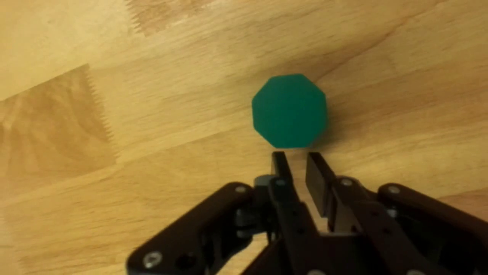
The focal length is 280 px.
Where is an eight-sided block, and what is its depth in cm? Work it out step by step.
Position in the image: (289, 112)
Endpoints: (252, 114), (327, 109)
Size in the image = √((327 - 252)² + (114 - 109)²) = 75 px
Actual size ≈ 3.8 cm
Depth = focal length · actual size / size in the image = 280 · 3.8 / 75 = 14.2 cm
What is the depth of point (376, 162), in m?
0.173
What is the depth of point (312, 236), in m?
0.085
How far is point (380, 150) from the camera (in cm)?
17.1
